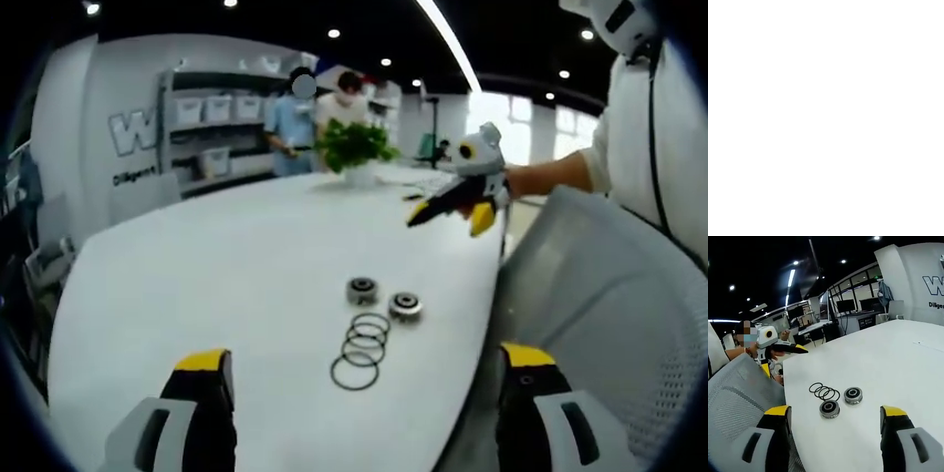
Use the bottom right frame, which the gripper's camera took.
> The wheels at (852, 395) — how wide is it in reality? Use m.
0.040
